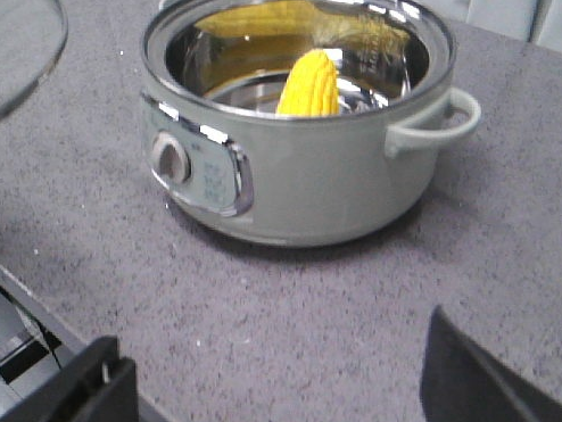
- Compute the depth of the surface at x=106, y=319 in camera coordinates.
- About 15.7 in
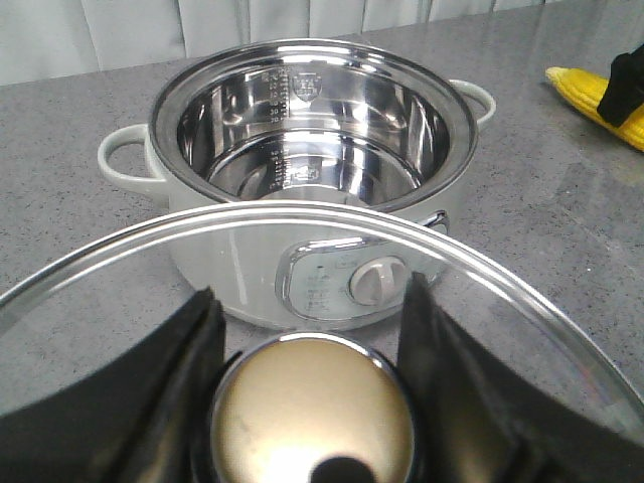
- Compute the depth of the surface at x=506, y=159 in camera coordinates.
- About 22.1 in
